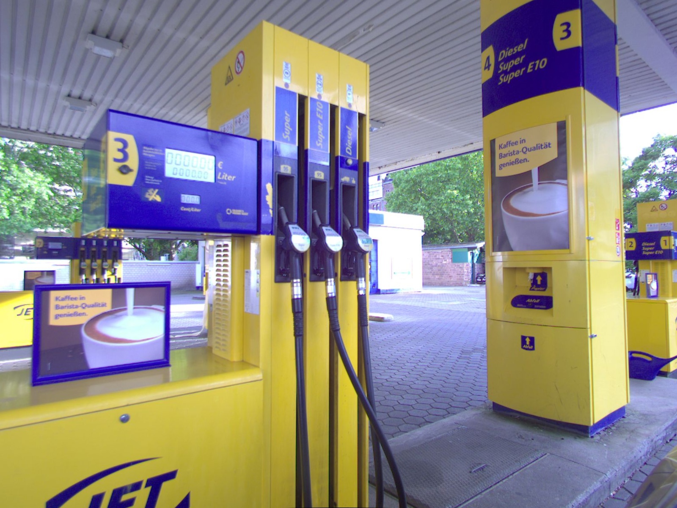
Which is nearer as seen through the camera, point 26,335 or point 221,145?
point 221,145

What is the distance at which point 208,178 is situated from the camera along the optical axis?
1.31 meters

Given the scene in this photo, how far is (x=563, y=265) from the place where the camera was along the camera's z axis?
3301 millimetres

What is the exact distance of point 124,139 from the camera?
4.37 ft

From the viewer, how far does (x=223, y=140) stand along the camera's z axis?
61.2 inches

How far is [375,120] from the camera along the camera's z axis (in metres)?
1.76

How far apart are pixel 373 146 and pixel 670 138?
1104 inches

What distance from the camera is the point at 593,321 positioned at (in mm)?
11987

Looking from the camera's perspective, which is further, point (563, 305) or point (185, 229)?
point (563, 305)

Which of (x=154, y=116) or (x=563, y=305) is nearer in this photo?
(x=154, y=116)

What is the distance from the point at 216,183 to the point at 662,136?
1117 inches

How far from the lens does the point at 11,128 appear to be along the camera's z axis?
408 inches

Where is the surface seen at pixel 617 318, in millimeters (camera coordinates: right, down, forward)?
(3620, 806, 5453)

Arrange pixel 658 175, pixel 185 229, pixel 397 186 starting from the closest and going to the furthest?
pixel 185 229, pixel 658 175, pixel 397 186

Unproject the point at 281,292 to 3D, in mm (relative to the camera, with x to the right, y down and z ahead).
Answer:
(-2827, 1846, 20841)

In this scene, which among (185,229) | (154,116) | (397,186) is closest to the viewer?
(154,116)

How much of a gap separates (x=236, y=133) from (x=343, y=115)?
0.41m

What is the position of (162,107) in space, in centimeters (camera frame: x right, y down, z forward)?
(-49, -39, 117)

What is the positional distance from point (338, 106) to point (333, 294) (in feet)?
29.6

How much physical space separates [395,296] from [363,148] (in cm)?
2004

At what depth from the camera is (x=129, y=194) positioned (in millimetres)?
1337

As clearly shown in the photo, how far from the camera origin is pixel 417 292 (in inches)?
943

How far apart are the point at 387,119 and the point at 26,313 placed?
7.23m
